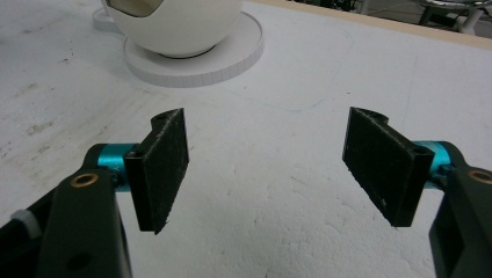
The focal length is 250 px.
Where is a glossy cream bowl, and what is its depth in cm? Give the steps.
Pixel: (176, 27)
Opposite edges: (120, 28), (232, 28)
Size in pixels = 232 - 120 = 112 px
Actual size: about 10.8 cm
Distance from the camera = focal length * actual size / size in pixels = 250 * 10.8 / 112 = 24.1 cm
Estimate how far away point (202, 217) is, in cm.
16.7
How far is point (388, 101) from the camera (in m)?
0.235
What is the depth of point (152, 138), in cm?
8.5
